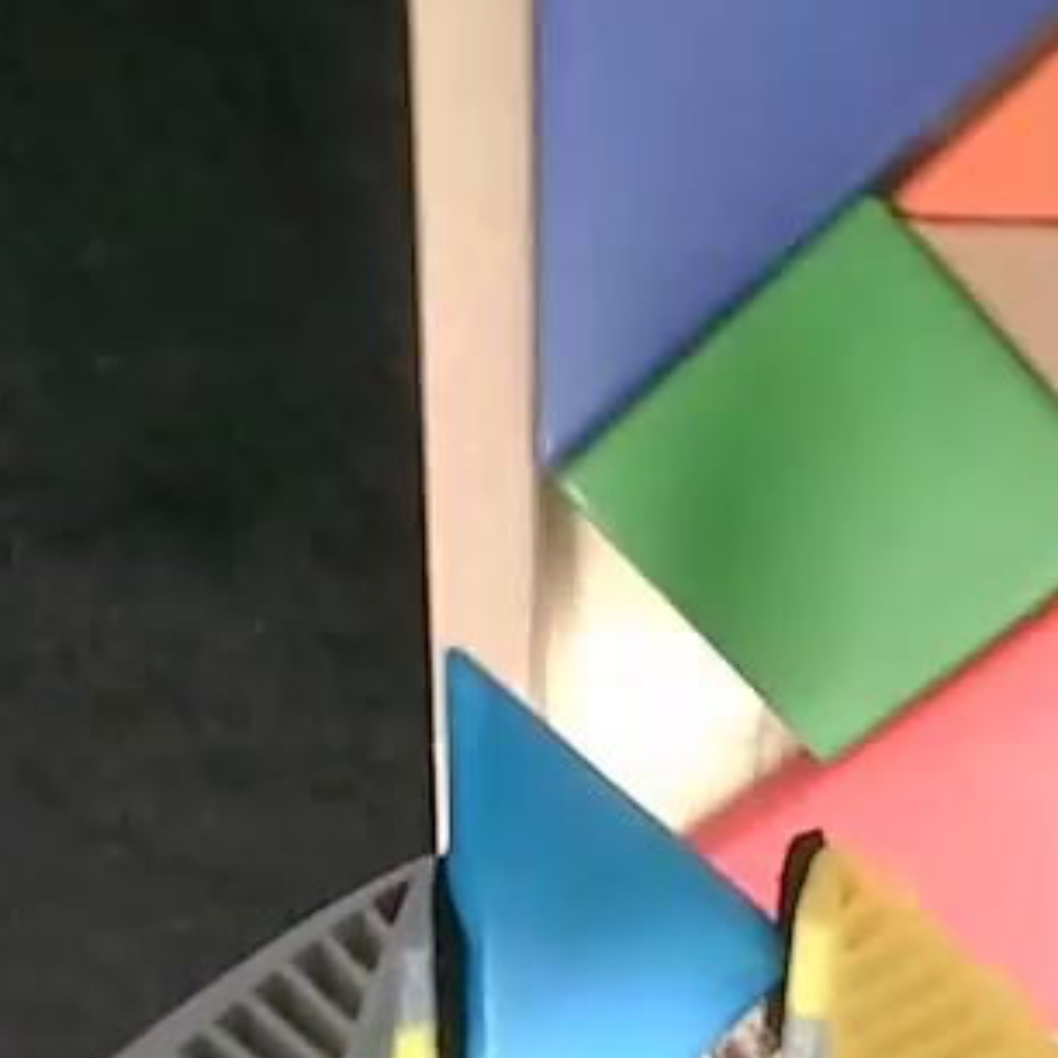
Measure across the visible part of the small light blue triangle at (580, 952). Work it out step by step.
Physical size ~ 2.5 cm
Edges: (443, 959), (778, 943)
Apparent size = sqrt((778 - 443)**2 + (959 - 943)**2) = 335 px
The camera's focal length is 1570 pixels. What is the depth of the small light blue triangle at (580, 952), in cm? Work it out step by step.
Depth = focal length * physical size / apparent size = 1570 * 2.5 / 335 = 11.7 cm
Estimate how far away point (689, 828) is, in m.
0.157
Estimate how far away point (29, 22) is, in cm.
13.9
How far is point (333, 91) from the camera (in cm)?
13.6
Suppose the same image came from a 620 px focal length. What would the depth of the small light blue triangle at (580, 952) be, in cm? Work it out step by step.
Depth = focal length * physical size / apparent size = 620 * 2.5 / 335 = 4.6 cm
